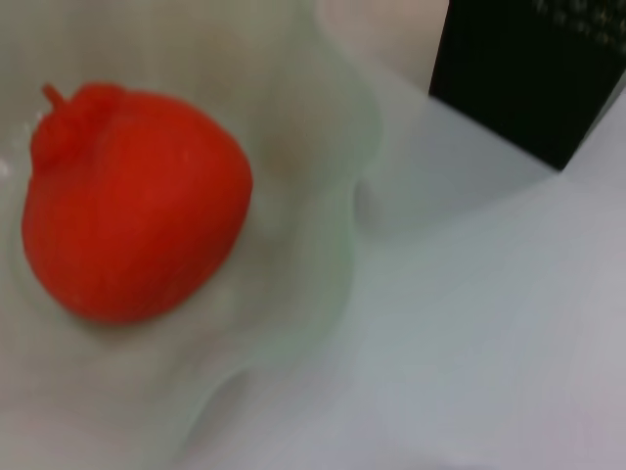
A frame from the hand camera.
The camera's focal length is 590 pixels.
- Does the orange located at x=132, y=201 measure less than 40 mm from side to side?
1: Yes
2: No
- 2
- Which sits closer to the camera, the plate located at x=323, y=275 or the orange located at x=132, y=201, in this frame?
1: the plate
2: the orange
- 2
